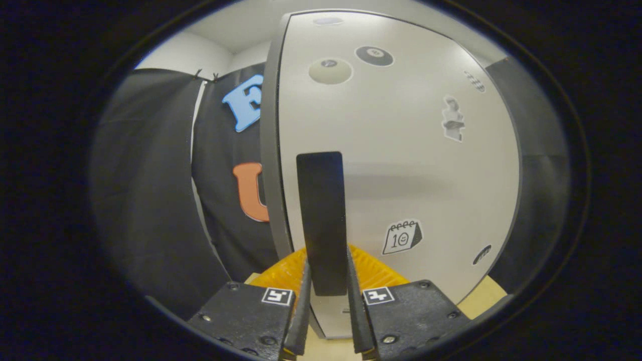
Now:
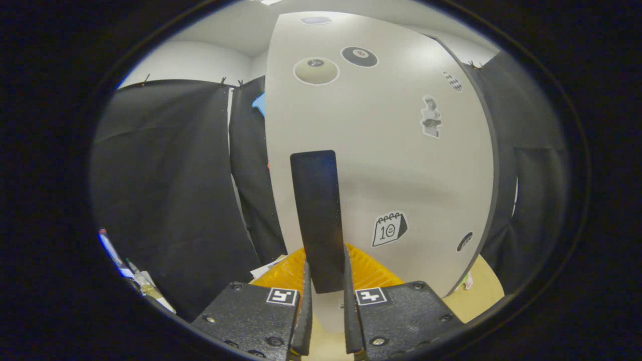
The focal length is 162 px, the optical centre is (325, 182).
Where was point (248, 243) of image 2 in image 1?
[213, 256]
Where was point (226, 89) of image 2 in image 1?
[199, 83]
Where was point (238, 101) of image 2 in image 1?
[208, 96]
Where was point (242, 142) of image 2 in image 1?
[206, 143]
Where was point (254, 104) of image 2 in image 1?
[224, 99]
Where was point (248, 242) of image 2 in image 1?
[213, 254]
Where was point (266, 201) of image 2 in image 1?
[229, 210]
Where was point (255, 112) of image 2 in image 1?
[225, 108]
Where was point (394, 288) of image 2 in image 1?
on the gripper
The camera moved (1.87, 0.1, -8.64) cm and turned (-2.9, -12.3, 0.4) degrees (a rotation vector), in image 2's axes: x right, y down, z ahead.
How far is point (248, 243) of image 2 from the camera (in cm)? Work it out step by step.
Same point in image 1: (213, 256)
Lens distortion: too large to triangulate
Depth by eye ≈ 95.0 cm
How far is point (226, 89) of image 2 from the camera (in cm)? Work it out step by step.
Same point in image 1: (199, 83)
Lens distortion: too large to triangulate
Depth by eye ≈ 83.5 cm
